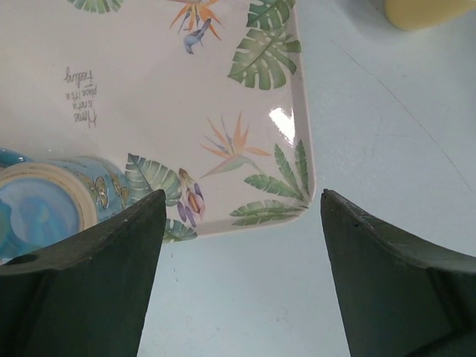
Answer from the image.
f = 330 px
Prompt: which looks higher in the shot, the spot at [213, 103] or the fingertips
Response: The spot at [213, 103].

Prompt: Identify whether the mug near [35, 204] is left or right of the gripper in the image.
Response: Left.

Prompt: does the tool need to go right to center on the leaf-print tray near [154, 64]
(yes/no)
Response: No.

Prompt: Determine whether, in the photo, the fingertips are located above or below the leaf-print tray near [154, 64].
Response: Below.

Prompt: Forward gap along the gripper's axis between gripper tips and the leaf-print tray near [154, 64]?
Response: 21.4 centimetres.

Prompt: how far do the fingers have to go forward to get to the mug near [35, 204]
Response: 3.5 centimetres.

